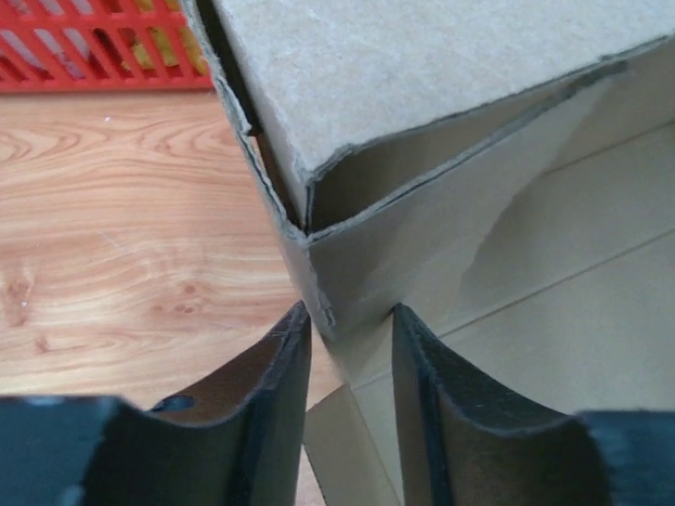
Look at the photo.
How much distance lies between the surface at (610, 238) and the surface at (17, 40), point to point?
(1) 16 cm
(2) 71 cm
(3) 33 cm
3
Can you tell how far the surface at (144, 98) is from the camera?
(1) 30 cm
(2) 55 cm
1
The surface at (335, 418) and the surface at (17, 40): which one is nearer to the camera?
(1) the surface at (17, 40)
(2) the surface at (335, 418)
2
